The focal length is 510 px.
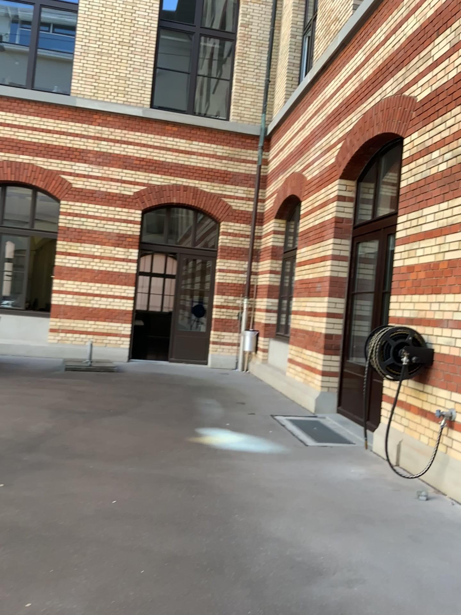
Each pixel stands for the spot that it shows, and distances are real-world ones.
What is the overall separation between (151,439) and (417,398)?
2463 millimetres

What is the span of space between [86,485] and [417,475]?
2.63 m

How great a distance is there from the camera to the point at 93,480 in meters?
3.74

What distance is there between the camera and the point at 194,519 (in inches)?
126

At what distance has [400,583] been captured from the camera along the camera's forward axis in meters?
2.59

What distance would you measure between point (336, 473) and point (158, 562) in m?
2.03

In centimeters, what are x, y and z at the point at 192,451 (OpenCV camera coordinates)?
(-35, 131, 461)

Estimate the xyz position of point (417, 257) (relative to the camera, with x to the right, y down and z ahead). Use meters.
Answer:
(1.68, -0.44, 4.65)

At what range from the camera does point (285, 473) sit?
13.7 feet

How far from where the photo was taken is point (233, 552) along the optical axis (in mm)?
2805

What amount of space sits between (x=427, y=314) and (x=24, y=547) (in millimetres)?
3540

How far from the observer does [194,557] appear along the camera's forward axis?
2727 mm

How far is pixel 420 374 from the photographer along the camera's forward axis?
453 centimetres

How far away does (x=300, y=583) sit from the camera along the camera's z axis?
2545 mm

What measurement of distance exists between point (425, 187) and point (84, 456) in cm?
377

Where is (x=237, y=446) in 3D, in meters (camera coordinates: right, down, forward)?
(0.06, 1.34, 4.87)

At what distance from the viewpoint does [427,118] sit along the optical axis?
4.73m
